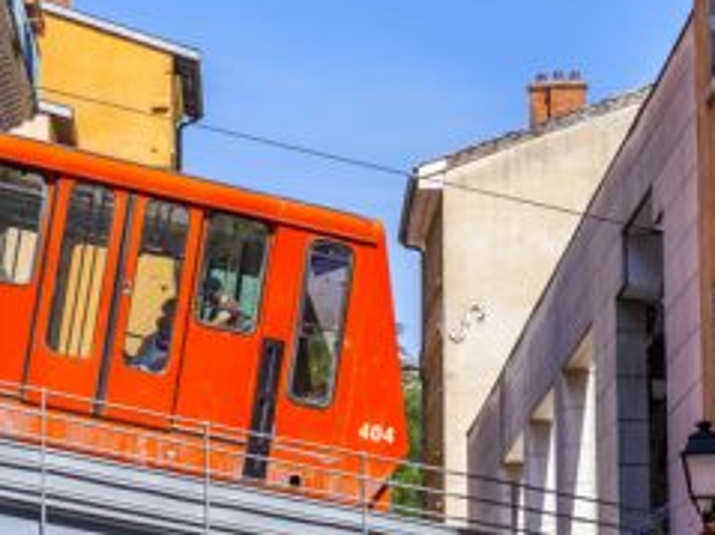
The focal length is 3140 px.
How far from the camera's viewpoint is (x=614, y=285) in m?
27.4

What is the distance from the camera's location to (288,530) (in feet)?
75.3

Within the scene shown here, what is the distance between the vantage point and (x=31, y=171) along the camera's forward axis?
26073mm

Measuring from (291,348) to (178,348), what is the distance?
3.52 ft

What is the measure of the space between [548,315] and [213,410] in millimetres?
7834

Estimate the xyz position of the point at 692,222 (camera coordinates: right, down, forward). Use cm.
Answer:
(244, -33, 2281)

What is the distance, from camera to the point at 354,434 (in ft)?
88.7

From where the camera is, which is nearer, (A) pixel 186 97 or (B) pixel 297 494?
(B) pixel 297 494

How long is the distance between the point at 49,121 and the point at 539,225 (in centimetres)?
820

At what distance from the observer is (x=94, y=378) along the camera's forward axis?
25820mm

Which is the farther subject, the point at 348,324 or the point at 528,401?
the point at 528,401

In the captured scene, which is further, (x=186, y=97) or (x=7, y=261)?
(x=186, y=97)

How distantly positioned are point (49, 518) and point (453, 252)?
3006 centimetres

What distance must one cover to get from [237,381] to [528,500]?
11333 millimetres

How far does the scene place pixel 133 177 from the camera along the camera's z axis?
26.3 meters

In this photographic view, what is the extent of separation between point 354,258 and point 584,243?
3313mm

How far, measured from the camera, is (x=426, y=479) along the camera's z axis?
186 feet

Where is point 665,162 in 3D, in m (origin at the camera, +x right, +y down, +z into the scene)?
(2.40, -0.82, 24.36)

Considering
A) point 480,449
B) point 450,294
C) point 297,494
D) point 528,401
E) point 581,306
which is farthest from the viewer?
point 450,294

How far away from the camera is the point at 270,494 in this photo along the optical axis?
23.0 metres

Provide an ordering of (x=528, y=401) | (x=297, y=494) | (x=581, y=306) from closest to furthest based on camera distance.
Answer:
(x=297, y=494), (x=581, y=306), (x=528, y=401)

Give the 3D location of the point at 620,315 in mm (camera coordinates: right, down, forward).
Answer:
(2297, 419, 27336)

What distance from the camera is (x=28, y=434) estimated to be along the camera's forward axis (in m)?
25.6
